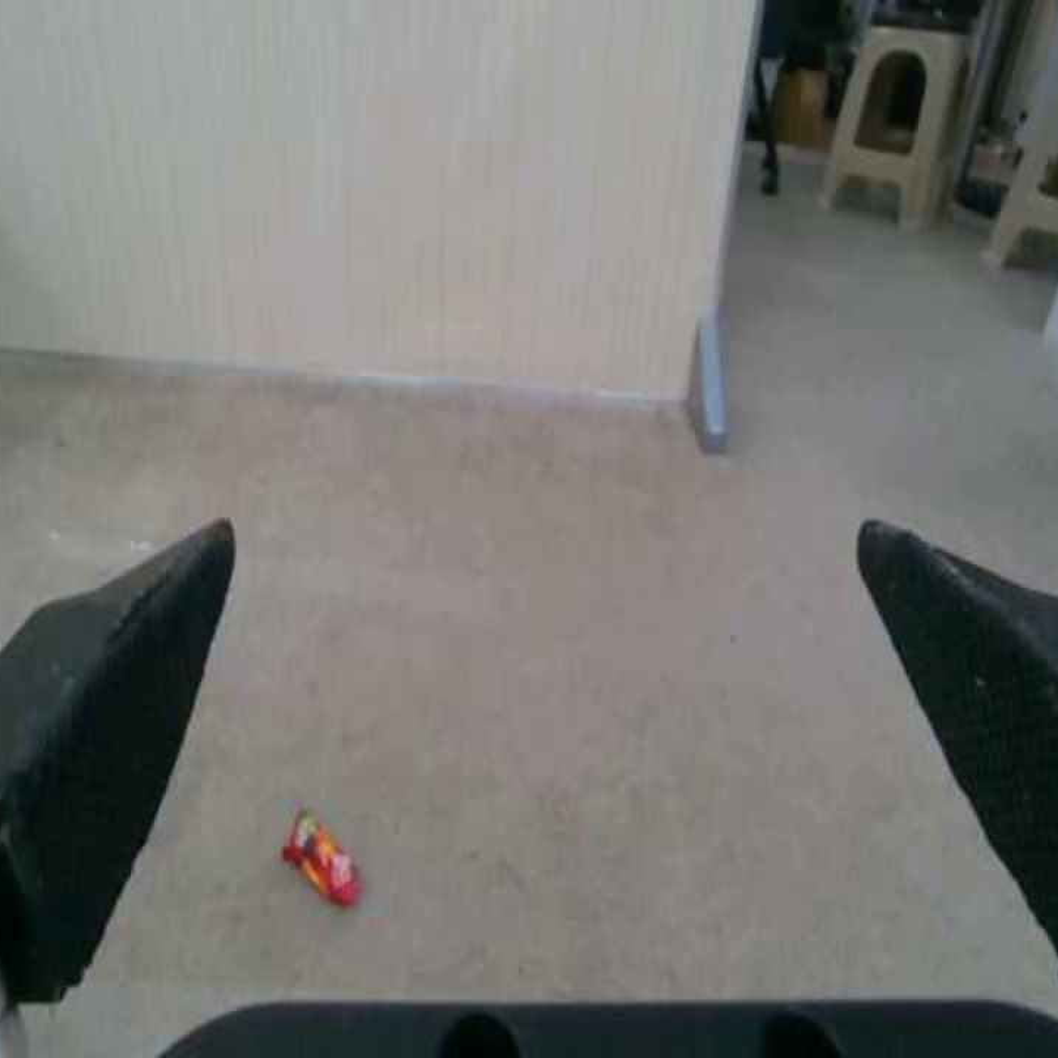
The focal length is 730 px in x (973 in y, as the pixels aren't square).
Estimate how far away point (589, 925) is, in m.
0.496
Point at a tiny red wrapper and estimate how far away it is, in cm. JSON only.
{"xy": [322, 860], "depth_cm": 51.6}
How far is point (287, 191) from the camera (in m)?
1.063
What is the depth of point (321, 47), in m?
0.985
